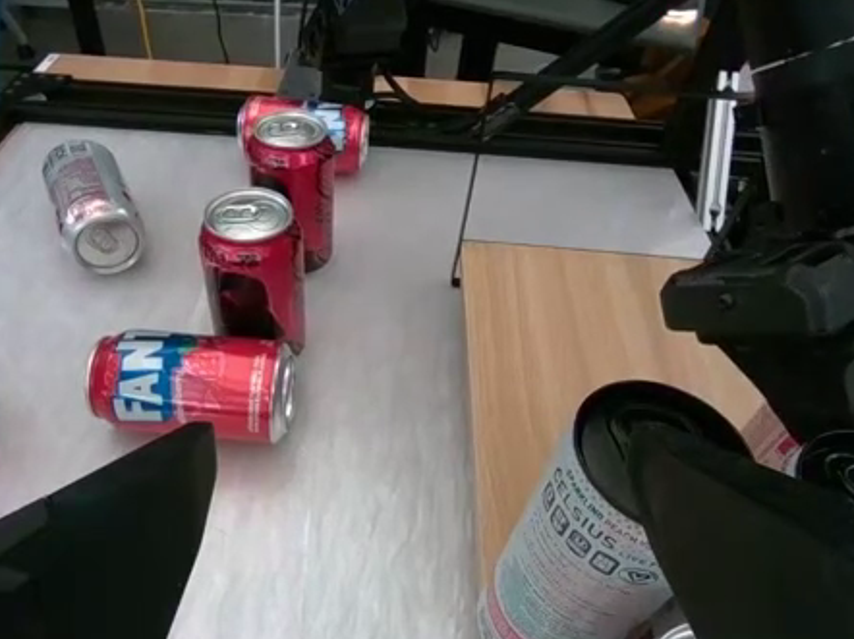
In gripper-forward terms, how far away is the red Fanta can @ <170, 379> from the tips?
about 0.244m

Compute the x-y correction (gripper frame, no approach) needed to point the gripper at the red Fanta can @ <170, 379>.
left: 0.123m, down: 0.095m

